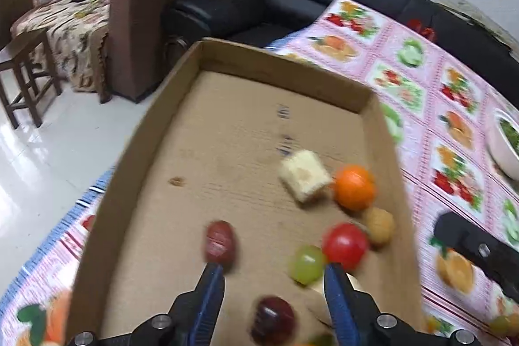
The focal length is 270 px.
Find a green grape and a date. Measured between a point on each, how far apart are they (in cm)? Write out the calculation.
Green grape: at (307, 263), depth ≈ 16.6 cm
Date: at (221, 243), depth ≈ 16.1 cm
Difference in the image plane ≈ 5.4 cm
Depth difference = 16.6 - 16.1 = 0.5 cm
Distance = sqrt(difference in the image plane^2 + depth difference^2) = sqrt(5.4^2 + 0.5^2) = 5.4 cm
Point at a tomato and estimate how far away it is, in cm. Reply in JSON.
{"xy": [345, 246], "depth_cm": 17.2}
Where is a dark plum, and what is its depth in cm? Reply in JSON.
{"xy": [272, 322], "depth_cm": 13.9}
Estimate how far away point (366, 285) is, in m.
0.190
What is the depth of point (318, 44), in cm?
37.7
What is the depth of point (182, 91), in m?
0.235
